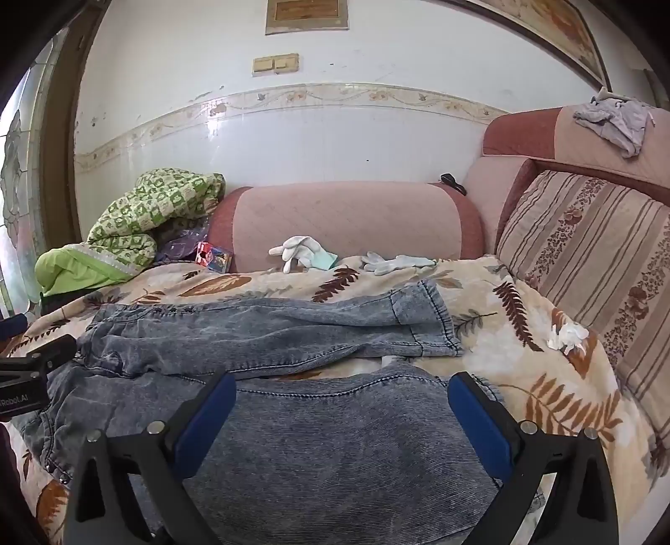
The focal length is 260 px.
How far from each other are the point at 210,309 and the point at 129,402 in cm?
23.5

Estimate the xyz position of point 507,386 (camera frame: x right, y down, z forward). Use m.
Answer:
(0.198, 0.107, 0.244)

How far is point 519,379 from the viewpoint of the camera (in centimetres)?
25.1

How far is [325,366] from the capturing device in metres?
0.309

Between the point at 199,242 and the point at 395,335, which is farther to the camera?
the point at 199,242

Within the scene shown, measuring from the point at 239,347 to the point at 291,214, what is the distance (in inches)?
17.73

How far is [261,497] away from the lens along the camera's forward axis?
0.146 m

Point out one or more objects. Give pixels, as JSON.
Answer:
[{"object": "striped cushion", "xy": [586, 260]}]

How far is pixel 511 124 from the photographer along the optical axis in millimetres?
620

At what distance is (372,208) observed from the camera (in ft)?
2.143

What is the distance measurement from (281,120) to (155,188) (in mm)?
494

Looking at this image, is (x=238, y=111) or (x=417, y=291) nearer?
(x=417, y=291)

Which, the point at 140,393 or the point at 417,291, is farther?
the point at 417,291

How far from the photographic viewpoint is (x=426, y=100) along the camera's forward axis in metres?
0.738

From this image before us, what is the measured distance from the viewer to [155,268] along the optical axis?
0.562 m

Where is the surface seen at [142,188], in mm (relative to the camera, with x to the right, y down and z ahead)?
(-644, -352, 602)

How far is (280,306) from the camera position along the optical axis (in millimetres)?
418

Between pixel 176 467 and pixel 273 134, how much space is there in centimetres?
97.7
